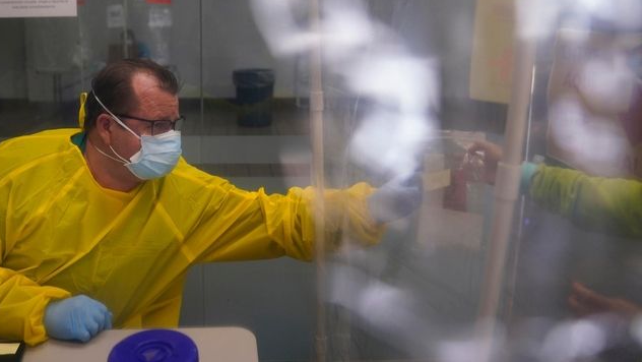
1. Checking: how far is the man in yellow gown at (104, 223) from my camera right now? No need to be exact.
161 cm.
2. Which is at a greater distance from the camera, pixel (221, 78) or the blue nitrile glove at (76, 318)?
Pixel (221, 78).
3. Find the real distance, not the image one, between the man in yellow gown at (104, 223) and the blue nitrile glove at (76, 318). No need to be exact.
28 cm.
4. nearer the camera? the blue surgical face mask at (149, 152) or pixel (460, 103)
Pixel (460, 103).
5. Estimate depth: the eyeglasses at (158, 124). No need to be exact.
165 cm.
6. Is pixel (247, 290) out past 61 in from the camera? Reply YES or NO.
YES.
